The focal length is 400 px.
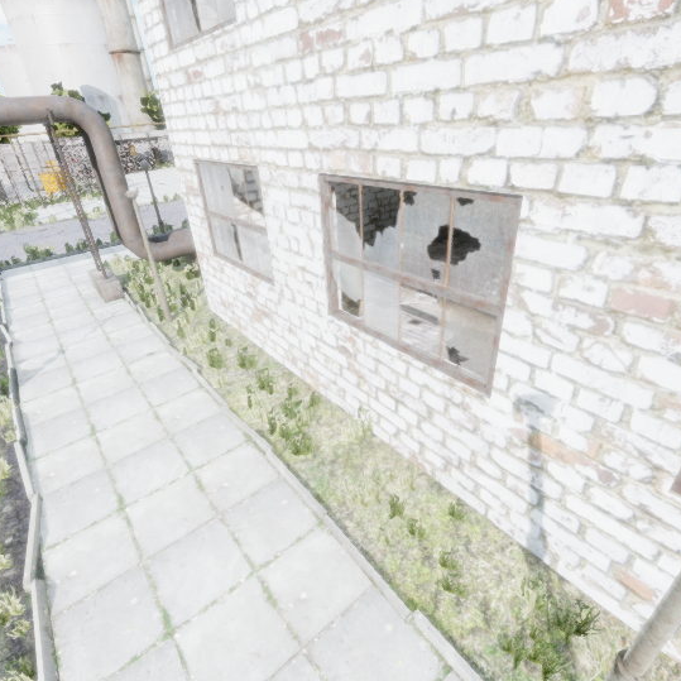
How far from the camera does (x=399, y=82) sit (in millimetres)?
3892

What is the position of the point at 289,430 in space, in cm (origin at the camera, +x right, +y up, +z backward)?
(-82, -144, -649)

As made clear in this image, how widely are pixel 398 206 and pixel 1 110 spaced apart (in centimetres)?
1101

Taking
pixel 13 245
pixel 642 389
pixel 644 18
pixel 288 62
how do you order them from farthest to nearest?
pixel 13 245 > pixel 288 62 > pixel 642 389 > pixel 644 18

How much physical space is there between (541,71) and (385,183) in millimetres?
1853

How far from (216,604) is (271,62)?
6.64m

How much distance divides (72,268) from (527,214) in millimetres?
16726

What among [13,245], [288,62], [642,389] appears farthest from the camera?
[13,245]

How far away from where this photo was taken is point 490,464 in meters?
4.79

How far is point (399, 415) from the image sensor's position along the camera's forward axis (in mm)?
5862

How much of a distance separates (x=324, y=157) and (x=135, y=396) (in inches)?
228

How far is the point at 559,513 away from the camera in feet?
14.0

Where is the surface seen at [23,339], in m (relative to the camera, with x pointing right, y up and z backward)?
(-8.22, 0.04, -10.22)

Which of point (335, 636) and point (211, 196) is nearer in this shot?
point (335, 636)

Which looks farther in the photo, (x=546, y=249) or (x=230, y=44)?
(x=230, y=44)

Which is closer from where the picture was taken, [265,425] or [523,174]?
[523,174]

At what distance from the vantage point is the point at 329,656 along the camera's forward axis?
398cm

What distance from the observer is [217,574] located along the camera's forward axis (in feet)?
15.5

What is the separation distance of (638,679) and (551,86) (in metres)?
4.04

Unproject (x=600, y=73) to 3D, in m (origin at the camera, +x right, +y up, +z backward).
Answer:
(1.71, 1.76, -2.70)

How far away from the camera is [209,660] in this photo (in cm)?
398

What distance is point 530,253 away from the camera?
3.51m

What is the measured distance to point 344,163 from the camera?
4.89 meters
